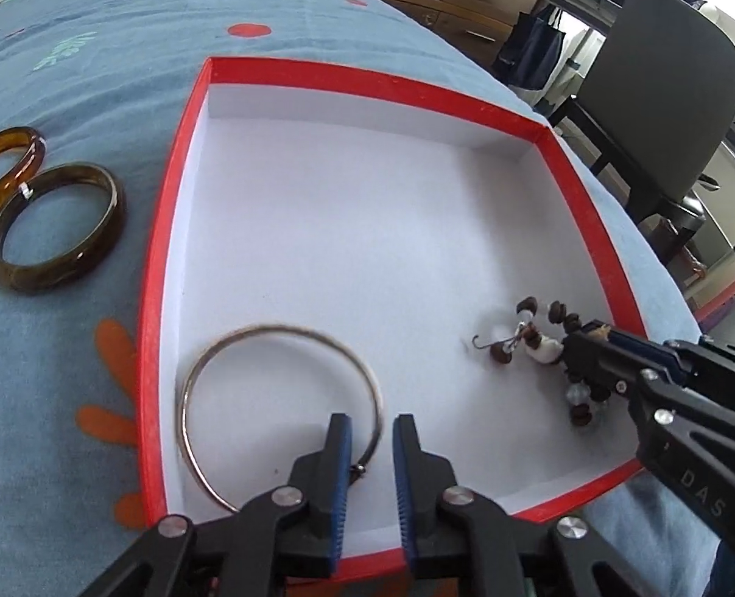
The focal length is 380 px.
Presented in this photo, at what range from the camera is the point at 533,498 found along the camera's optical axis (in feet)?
0.387

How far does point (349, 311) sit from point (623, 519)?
157mm

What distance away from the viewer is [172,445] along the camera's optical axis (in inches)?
3.75

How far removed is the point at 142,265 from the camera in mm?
128

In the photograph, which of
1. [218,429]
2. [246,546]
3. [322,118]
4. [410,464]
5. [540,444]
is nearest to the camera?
[246,546]

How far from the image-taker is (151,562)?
0.049 metres

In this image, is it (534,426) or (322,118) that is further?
(322,118)

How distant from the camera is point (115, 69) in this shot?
0.203m

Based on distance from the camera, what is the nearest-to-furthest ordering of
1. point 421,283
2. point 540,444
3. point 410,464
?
point 410,464
point 540,444
point 421,283

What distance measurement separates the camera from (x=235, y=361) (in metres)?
0.123

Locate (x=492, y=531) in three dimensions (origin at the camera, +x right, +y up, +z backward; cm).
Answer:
(2.5, -4.6, -6.2)

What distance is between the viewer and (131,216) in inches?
5.44

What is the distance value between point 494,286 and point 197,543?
159 mm

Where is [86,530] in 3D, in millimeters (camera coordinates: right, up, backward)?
(-87, -69, -73)

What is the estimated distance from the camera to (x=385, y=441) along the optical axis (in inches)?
4.77

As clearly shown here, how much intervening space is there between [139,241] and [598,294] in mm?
220

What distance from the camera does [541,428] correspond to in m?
0.139

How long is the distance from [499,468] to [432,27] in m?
1.655

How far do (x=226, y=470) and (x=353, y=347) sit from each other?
0.207 ft

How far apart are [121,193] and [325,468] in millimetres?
146

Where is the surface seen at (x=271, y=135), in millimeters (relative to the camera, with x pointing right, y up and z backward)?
(-50, 87, -180)

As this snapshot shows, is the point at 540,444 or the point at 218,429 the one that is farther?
the point at 540,444
